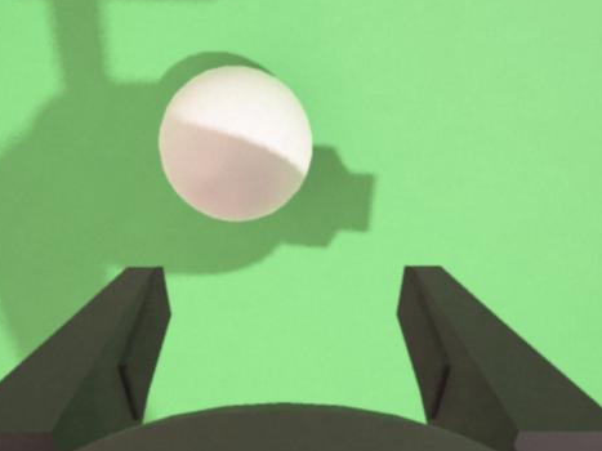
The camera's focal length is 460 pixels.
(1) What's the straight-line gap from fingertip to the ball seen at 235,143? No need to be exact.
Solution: 35 millimetres.
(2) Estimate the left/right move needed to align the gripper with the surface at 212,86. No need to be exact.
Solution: Left by 17 millimetres.
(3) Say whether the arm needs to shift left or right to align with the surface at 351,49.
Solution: Right.
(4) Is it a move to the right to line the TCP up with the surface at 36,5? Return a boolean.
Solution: False
